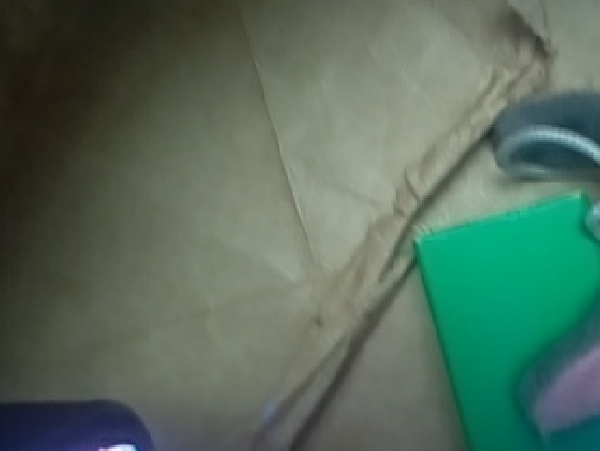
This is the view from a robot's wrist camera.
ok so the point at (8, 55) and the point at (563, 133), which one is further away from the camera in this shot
The point at (8, 55).

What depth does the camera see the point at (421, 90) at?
11.3 cm.

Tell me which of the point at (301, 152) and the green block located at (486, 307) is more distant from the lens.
The point at (301, 152).

